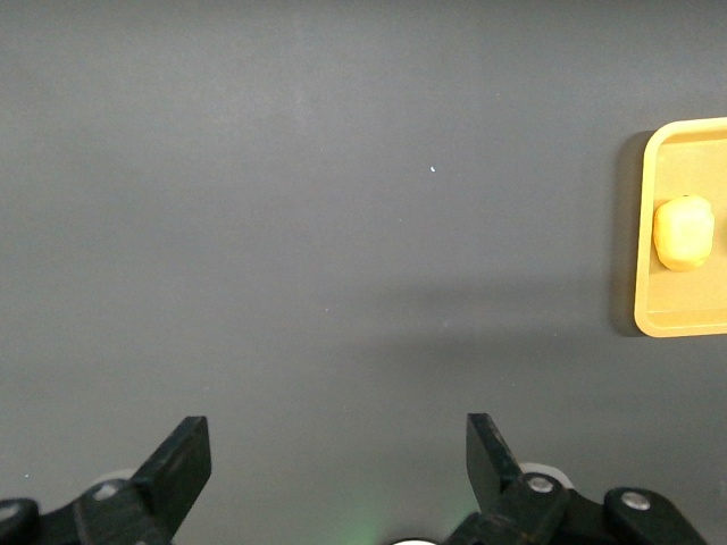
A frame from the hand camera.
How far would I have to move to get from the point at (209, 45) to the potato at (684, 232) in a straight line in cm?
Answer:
59.8 cm
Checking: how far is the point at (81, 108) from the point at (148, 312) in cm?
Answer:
26.8 cm
